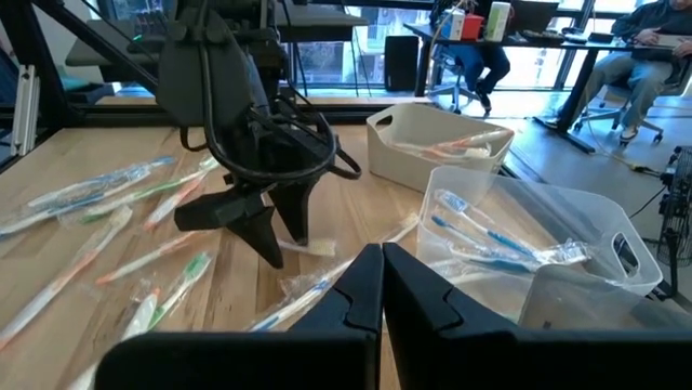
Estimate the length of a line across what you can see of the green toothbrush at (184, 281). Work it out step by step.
Physical span: about 8.1 cm
Endpoints: (151, 320), (207, 255)
Span in pixels = sqrt((207 - 151)^2 + (320 - 255)^2) = 86 px
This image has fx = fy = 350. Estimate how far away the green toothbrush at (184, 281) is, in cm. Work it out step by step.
Depth = focal length * physical span / span in pixels = 350 * 8.1 / 86 = 33.0 cm
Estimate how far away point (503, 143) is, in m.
0.51
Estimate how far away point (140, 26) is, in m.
0.97
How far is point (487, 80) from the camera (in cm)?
311.7
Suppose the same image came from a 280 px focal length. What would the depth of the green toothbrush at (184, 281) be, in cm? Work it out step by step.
Depth = focal length * physical span / span in pixels = 280 * 8.1 / 86 = 26.4 cm
